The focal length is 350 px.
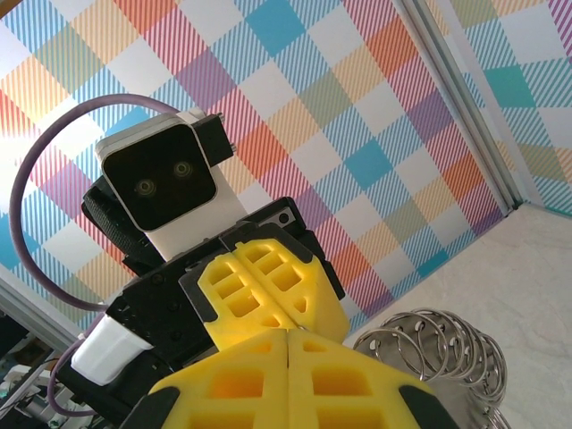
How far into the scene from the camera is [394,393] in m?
0.06

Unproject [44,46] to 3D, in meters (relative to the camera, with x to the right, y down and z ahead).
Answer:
(-0.427, -0.305, 0.625)

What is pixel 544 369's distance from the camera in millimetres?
531

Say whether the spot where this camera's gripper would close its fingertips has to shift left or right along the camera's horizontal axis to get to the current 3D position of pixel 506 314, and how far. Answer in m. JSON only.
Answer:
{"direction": "right", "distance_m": 0.408}

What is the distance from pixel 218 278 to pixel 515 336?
2.112ft

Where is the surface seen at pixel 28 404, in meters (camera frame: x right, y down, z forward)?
(-0.604, 0.450, 0.830)

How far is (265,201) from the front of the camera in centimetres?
77.5

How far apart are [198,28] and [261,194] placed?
13.60 inches

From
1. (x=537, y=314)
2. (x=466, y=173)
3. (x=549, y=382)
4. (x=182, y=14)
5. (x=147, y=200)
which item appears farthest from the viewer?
(x=466, y=173)

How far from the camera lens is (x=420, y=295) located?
2.620ft

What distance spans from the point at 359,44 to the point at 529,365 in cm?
65.1

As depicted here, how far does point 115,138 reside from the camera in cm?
15.0

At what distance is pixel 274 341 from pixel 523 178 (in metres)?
0.90

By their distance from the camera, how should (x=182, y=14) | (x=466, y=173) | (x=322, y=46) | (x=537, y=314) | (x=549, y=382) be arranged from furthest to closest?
(x=466, y=173) > (x=322, y=46) > (x=182, y=14) > (x=537, y=314) > (x=549, y=382)

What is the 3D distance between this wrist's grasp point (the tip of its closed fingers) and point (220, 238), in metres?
0.09

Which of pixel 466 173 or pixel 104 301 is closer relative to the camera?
pixel 104 301

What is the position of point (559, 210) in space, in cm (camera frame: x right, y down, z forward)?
(60.3, -1.1, 75.7)

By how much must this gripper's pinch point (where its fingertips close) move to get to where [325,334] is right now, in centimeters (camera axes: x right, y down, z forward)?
(1.3, 0.4, 2.2)

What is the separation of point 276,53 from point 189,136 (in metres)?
0.61

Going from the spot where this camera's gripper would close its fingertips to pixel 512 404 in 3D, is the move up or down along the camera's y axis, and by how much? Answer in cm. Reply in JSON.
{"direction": "down", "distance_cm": 24.8}

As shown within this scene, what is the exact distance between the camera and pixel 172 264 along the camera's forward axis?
16.8 cm

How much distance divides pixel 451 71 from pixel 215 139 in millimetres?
739

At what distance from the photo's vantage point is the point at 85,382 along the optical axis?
422 mm

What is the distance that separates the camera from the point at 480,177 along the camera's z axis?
33.52 inches

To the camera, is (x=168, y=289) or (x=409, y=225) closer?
(x=168, y=289)

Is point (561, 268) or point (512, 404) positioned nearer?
point (512, 404)

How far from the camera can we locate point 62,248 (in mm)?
730
